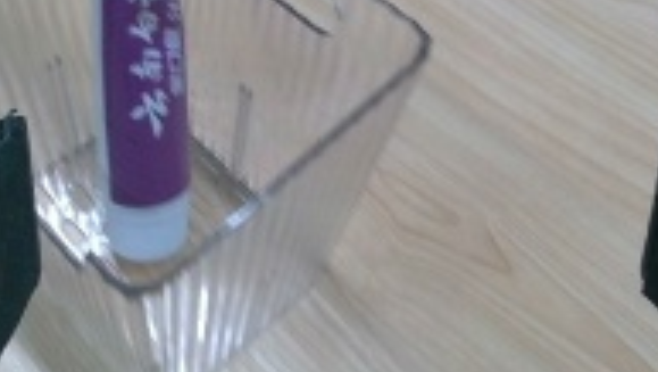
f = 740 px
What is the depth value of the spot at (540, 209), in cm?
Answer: 29.4 cm
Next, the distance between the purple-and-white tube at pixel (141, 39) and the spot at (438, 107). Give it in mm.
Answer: 151 mm
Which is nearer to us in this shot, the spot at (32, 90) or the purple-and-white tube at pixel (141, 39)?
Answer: The purple-and-white tube at pixel (141, 39)
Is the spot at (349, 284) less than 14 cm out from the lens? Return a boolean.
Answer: False
